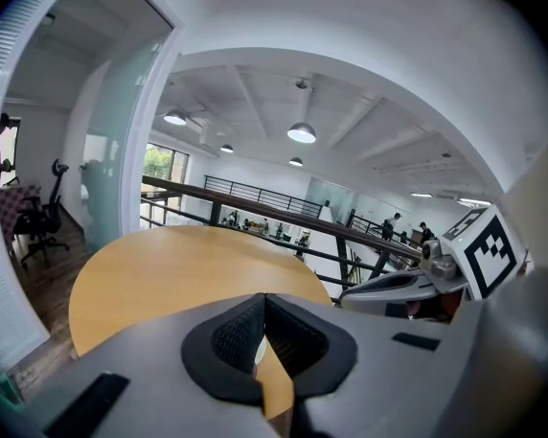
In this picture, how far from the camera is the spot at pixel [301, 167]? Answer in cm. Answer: 609.1 centimetres.
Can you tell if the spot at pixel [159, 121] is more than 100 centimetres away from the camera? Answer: Yep.
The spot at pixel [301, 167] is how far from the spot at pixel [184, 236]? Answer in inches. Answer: 240.7 inches.
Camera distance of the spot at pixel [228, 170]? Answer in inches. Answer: 247.9 inches.
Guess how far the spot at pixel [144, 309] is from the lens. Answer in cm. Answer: 25.5 centimetres.
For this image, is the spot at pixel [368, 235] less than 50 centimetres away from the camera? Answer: Nope.
